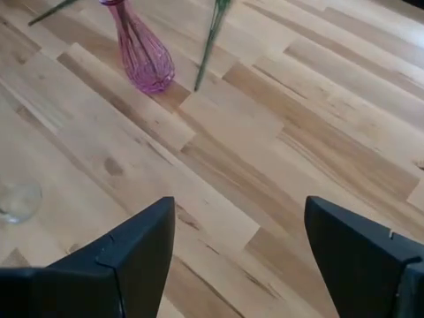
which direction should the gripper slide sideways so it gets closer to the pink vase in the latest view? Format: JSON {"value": "left"}
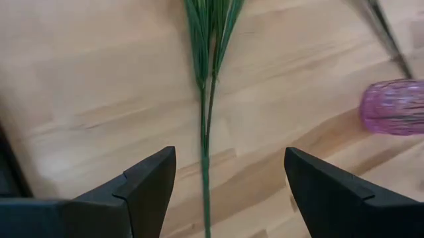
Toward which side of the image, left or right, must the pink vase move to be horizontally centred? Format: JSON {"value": "left"}
